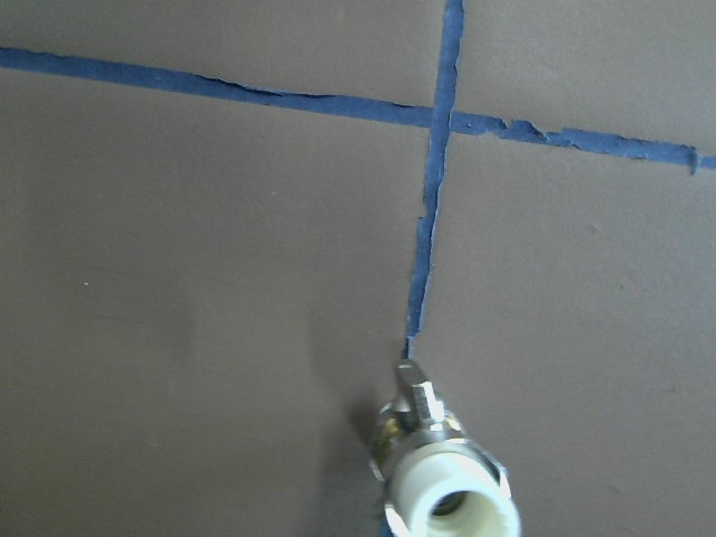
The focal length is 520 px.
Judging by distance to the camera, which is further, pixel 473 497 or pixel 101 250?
pixel 101 250

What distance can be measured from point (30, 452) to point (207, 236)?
132mm

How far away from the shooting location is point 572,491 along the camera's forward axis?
25.4cm

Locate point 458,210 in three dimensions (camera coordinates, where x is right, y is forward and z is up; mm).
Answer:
(48, 253, 30)

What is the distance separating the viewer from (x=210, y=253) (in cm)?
25.0

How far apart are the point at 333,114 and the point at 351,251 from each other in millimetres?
67

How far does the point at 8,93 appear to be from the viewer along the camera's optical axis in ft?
0.810

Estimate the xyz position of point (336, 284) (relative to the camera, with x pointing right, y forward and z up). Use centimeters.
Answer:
(-1.1, 25.1, -0.6)

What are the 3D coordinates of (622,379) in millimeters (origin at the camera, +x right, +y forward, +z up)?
(130, 255, -53)

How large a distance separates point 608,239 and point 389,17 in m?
0.152

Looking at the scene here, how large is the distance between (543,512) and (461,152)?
0.180 m

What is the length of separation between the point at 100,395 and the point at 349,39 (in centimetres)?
20.8

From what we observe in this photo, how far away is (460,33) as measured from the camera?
254 millimetres

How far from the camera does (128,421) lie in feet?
0.811

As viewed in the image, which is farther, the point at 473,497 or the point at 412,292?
the point at 412,292

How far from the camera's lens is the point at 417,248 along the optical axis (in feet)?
0.828

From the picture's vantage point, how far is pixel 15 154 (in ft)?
0.810

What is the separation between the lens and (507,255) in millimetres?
254

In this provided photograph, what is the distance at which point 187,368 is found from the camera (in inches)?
9.78

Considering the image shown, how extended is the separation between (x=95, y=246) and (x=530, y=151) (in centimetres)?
21.5
